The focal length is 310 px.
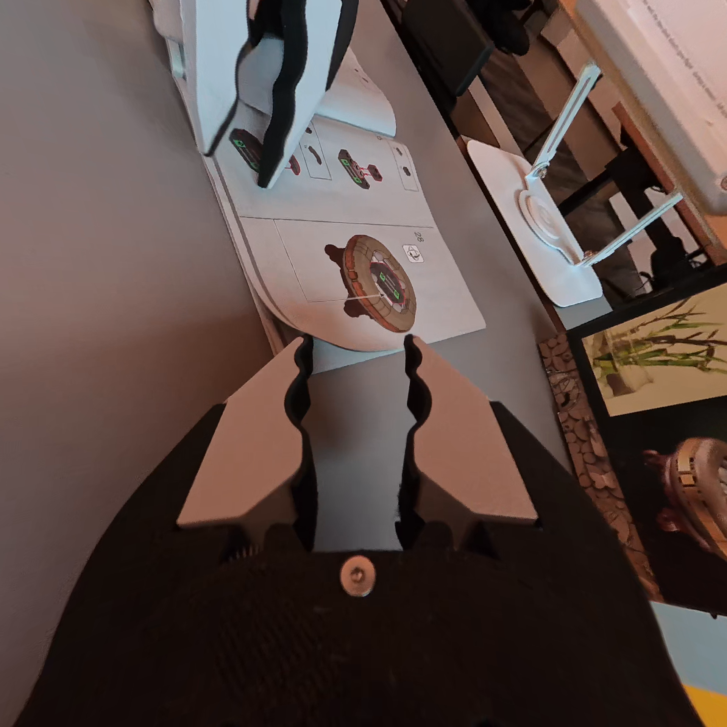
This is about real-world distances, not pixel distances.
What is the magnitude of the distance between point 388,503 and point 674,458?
0.616ft

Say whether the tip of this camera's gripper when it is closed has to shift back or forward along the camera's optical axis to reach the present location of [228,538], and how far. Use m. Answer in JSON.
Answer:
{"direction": "back", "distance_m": 0.094}

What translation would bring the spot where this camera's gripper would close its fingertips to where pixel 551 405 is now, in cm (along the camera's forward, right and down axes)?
(10.2, 15.9, 4.8)

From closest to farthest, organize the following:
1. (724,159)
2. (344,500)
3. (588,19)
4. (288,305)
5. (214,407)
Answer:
(214,407), (344,500), (288,305), (724,159), (588,19)

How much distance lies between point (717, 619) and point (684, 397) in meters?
0.238

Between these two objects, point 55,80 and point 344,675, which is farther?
point 55,80

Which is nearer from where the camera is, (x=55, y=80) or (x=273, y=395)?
(x=273, y=395)

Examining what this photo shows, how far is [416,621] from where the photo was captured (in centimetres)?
4.5

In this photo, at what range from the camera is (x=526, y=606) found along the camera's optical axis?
0.047 meters

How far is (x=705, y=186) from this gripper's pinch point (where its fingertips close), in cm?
27.1

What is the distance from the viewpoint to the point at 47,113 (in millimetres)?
136

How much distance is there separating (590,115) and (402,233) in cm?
640.4

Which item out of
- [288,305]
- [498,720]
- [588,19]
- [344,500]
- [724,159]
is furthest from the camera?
[588,19]

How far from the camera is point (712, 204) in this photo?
21.4 cm

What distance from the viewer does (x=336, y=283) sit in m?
0.185

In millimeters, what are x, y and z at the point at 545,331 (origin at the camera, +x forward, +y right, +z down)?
(295, 176, -31)

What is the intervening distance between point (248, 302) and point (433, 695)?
0.151 metres

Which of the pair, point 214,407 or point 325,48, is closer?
point 214,407

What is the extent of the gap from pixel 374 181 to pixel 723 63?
0.246 meters

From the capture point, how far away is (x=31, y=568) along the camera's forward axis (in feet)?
0.291

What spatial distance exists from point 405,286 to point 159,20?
0.180 m

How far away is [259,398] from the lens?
95 millimetres

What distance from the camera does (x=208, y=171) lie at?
167 millimetres

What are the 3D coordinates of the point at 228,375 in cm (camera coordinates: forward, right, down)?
(13.6, -6.0, 0.5)

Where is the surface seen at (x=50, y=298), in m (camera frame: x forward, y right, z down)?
(0.114, -0.116, -0.024)

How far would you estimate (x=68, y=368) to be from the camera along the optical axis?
0.109 metres

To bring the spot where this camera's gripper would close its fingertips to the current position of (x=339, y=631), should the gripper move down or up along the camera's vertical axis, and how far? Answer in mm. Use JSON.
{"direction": "down", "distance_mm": 52}
